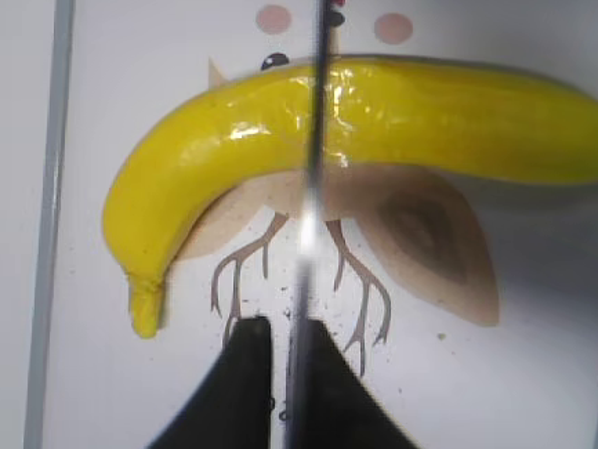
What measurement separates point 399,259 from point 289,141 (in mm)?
65

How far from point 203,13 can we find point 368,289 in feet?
0.391

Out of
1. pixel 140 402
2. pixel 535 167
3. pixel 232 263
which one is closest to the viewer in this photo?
pixel 535 167

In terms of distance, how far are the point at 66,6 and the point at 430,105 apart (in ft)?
0.484

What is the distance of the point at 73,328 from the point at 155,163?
98 mm

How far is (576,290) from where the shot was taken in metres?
0.239

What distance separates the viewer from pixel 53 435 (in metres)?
0.296

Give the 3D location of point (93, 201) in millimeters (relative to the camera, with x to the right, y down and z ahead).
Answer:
(-84, -10, 272)

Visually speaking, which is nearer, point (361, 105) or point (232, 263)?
point (361, 105)

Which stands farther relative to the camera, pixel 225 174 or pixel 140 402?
pixel 140 402

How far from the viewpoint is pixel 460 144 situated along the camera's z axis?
0.684ft

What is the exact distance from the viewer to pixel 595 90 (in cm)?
22.5

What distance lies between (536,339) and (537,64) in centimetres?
9.4

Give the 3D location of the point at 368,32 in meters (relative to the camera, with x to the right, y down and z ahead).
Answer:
(0.024, -0.067, 0.236)

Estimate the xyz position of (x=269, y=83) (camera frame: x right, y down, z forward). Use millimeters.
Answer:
(-9, -46, 219)

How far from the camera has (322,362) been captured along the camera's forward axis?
0.100 m

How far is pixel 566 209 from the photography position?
23.5 centimetres

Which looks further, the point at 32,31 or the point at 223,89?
the point at 32,31

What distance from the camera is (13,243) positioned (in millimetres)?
284

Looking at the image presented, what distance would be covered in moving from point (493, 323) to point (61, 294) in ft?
0.564

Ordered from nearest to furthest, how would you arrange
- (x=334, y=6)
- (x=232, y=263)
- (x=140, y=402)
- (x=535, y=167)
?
(x=535, y=167) → (x=334, y=6) → (x=232, y=263) → (x=140, y=402)

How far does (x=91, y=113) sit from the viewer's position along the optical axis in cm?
26.5

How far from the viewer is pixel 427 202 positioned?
24.3 cm
